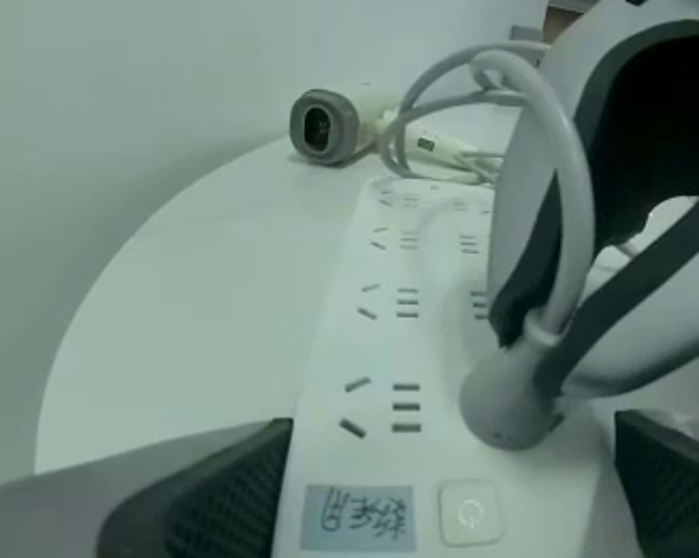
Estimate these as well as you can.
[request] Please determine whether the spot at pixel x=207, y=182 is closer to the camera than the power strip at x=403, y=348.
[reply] No
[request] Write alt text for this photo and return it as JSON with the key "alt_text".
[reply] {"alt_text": "A white power strip on a white table with a rounded edge, with a grey plug and cable near the gripper's dark-padded fingers"}
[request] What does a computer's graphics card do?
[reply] It processes and produces the images shown on the screen.
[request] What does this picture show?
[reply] A white power strip with a grey plug and a handwritten label lies on a white table with a rounded edge, with a cable and other devices around it.
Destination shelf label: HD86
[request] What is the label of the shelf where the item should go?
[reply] HD86
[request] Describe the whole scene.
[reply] A white power strip with rows of sockets, a power button and a handwritten label sits on a white table with a rounded edge. A thick grey plug and its looping cable are over the sockets on the right, beside a large grey and black object. Behind the strip is a pale device with a dark round-cornered front, and dark gripper pads show at the bottom corners.
